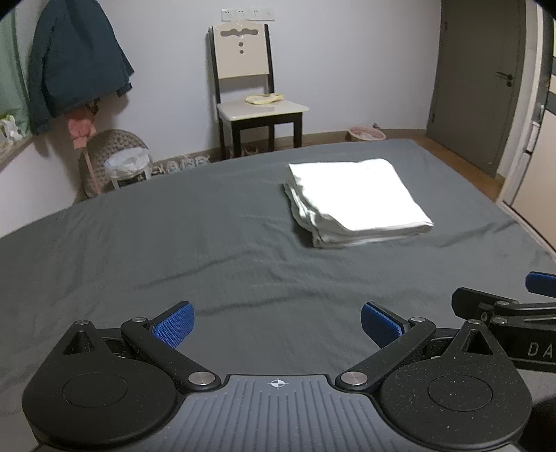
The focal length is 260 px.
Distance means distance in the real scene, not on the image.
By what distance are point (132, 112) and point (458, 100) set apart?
2.759 metres

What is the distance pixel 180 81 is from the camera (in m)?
1.286

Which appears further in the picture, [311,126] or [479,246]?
[311,126]

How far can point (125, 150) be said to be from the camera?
1363mm

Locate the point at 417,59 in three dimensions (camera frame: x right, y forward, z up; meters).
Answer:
(1.403, 1.793, 1.810)

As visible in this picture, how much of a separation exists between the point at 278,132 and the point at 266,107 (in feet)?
0.560

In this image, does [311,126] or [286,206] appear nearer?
[286,206]

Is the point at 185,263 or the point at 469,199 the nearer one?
the point at 185,263

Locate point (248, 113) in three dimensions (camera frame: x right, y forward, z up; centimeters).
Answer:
(-13.2, 118.5, 65.0)

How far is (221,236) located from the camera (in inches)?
20.21

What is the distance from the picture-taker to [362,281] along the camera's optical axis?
0.421 metres

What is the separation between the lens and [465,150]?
1.938 metres

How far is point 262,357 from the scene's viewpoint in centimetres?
32.3

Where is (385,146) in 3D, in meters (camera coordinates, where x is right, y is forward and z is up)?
(0.444, 0.932, 0.390)

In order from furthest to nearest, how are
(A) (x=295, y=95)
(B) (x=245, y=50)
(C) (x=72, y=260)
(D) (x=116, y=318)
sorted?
1. (A) (x=295, y=95)
2. (B) (x=245, y=50)
3. (C) (x=72, y=260)
4. (D) (x=116, y=318)

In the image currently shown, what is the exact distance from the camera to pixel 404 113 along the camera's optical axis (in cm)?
212.0

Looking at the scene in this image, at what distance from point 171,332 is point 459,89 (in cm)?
287.7

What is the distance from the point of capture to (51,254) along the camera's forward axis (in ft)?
1.526

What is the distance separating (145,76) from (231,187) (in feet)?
3.851

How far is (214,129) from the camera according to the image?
5.143 feet

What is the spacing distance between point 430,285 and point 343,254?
6.89 inches

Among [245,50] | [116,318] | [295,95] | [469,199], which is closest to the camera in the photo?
[116,318]

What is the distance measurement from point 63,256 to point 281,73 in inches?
65.55
